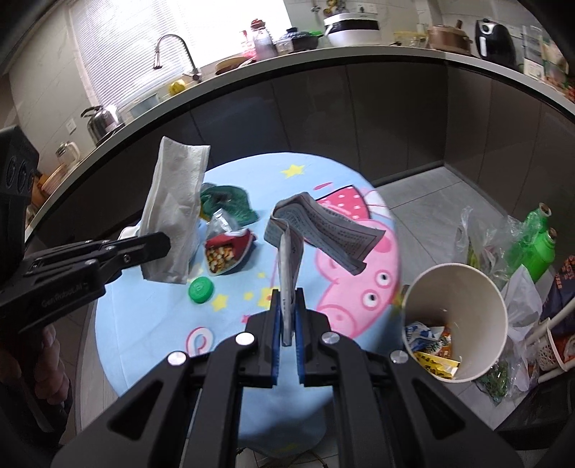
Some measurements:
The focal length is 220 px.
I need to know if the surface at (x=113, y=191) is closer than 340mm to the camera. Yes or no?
no

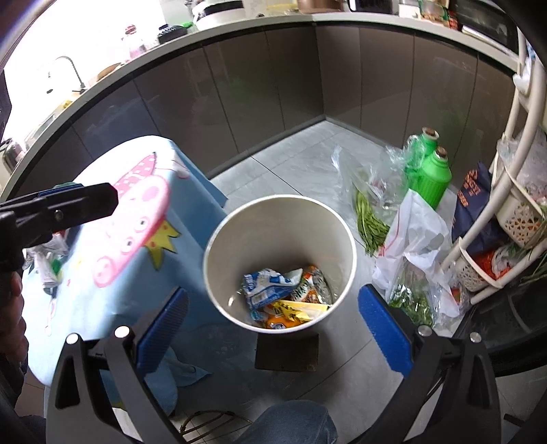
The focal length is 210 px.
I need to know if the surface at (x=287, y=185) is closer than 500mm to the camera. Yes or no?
no

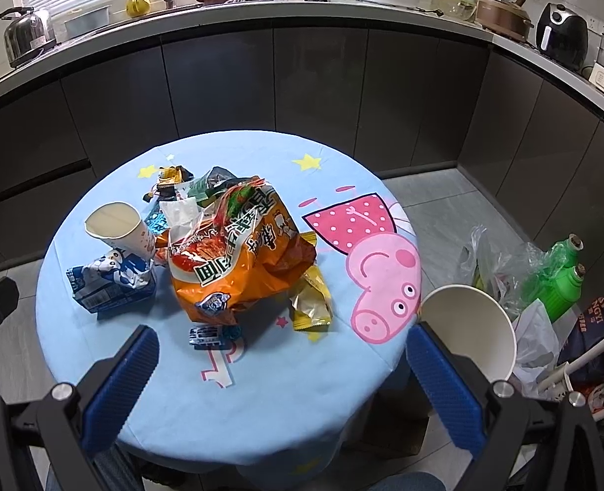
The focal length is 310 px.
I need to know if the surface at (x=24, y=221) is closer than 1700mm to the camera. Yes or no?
yes

